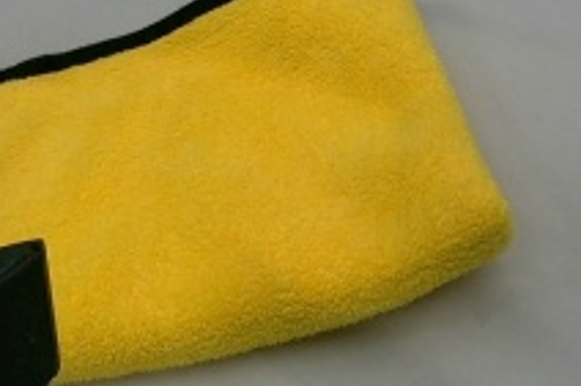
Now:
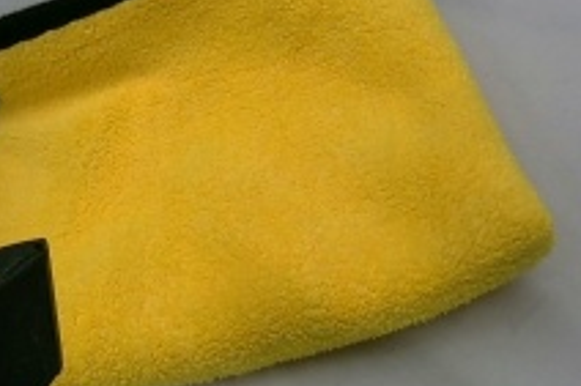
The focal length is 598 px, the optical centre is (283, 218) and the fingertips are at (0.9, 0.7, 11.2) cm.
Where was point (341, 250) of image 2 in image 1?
[313, 239]
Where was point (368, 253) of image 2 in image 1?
[338, 242]
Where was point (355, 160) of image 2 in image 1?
[335, 160]
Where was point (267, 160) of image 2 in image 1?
[254, 159]
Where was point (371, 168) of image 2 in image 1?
[348, 167]
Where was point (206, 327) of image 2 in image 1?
[186, 308]
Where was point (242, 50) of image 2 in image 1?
[246, 71]
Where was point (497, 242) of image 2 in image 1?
[454, 228]
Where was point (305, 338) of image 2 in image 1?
[276, 320]
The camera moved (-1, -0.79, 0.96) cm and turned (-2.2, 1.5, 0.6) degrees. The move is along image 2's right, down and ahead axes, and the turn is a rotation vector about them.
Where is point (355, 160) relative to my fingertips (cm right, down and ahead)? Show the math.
Match in image 1: (335, 160)
Lens distortion: small
With the camera's turn undone = (335, 160) rotated by (2.2, -1.5, -0.6) degrees = (319, 136)
Shift in x = 319 - 355 = -36 px
Pixels from centre = 319 - 283 = 36 px
Depth = (focal length · move right - pixels from centre · move ahead) / shift = (598 · (-1) - 36 · 0.96) / (-36) = (-598 - 34.56) / (-36) = -632.56 / (-36) = 17.6 cm
Right of the camera = (x - centre x) · depth / focal length = (355 - 283) · 17.6 / 598 = 2.1 cm
Down from the camera = (y - centre y) · depth / focal length = (160 - 218) · 17.6 / 598 = -1.7 cm
From the fingertips = (right, down, depth) - fingertips = (2.1, -1.7, 17.6) - (0.9, 0.7, 11.2) = (1.2, -2.4, 6.4) cm
Would closing now pinch that exact spot? no
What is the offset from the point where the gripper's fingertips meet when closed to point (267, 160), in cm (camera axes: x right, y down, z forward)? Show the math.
Match in image 1: (254, 159)
Lens distortion: small
With the camera's turn undone = (254, 159) rotated by (2.2, -1.5, -0.6) degrees = (237, 136)
Shift in x = 237 - 267 = -30 px
Pixels from centre = 237 - 283 = -46 px
Depth = (focal length · move right - pixels from centre · move ahead) / shift = (598 · (-1) - (-46) · 0.96) / (-30) = (-598 - (-44.16)) / (-30) = -553.84 / (-30) = 18.5 cm
Right of the camera = (x - centre x) · depth / focal length = (267 - 283) · 18.5 / 598 = -0.5 cm
Down from the camera = (y - centre y) · depth / focal length = (160 - 218) · 18.5 / 598 = -1.8 cm
From the fingertips = (right, down, depth) - fingertips = (-0.5, -1.8, 18.5) - (0.9, 0.7, 11.2) = (-1.4, -2.5, 7.3) cm
Would closing now pinch that exact spot? no
